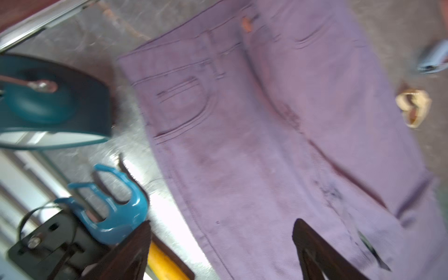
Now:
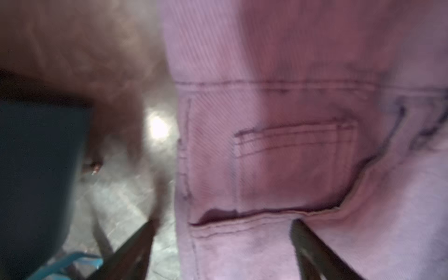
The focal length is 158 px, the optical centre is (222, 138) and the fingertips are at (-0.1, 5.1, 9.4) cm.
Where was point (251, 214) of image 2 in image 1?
[177, 127]
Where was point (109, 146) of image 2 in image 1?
[116, 114]
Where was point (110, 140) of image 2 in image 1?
[116, 112]
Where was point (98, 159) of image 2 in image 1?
[113, 122]
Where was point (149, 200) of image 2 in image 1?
[140, 135]
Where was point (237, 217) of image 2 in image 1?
[172, 130]
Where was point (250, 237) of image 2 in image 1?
[182, 139]
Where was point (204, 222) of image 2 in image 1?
[159, 135]
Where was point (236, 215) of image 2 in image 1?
[172, 129]
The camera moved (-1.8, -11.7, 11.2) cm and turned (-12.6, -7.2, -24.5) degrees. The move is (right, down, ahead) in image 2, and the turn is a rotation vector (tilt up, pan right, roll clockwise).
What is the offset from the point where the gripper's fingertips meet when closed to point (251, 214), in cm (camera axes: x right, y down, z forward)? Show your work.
Same point in image 1: (177, 127)
Lens distortion: small
Corrected for the turn = (177, 127) rotated by (12.6, 7.2, 24.5) degrees = (212, 78)
Shift in y = 78 - 214 = -136 px
Pixels from centre = 78 - 138 = -60 px
Depth = (focal length * move down - pixels from centre * move ahead) / shift = (158 * (-11.7) - (-60) * 11.2) / (-136) = (-1848.6 - (-672)) / (-136) = -1176.6 / (-136) = 8.7 cm
Right of the camera: about 1.6 cm
Down from the camera: about 3.9 cm
From the fingertips = (right, down, depth) - fingertips = (1.6, 3.9, 8.7) - (-0.1, 5.1, 9.4) = (1.7, -1.2, -0.7) cm
Is that point where the fingertips would close? maybe
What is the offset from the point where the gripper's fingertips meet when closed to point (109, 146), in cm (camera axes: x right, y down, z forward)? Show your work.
Same point in image 1: (116, 114)
Lens distortion: small
Corrected for the turn = (116, 114) rotated by (12.6, 7.2, 24.5) degrees = (161, 41)
Shift in y = 41 - 146 = -105 px
Pixels from centre = 41 - 138 = -97 px
Depth = (focal length * move down - pixels from centre * move ahead) / shift = (158 * (-11.7) - (-97) * 11.2) / (-105) = (-1848.6 - (-1086.4)) / (-105) = -762.2 / (-105) = 7.3 cm
Right of the camera = (x - centre x) * depth / focal length = (109 - 222) * 7.3 / 158 = -5.2 cm
Down from the camera = (y - centre y) * depth / focal length = (146 - 138) * 7.3 / 158 = 0.4 cm
From the fingertips = (right, down, depth) - fingertips = (-5.2, 0.4, 7.3) - (-0.1, 5.1, 9.4) = (-5.1, -4.7, -2.1) cm
Is that point where the fingertips would close? no
